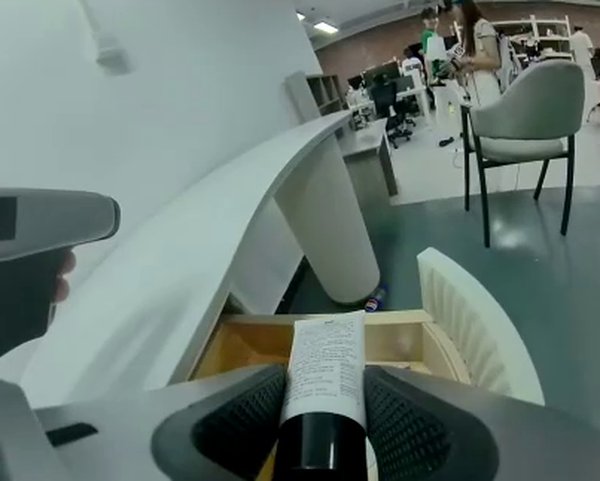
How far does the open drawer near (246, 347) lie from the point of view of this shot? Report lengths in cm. 31.6 centimeters
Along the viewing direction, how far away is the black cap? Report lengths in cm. 6.1 centimeters
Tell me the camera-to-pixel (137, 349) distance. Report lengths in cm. 13.0 centimeters
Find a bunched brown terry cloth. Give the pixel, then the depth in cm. can't see any bunched brown terry cloth
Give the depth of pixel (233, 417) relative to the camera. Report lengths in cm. 6.4 centimeters
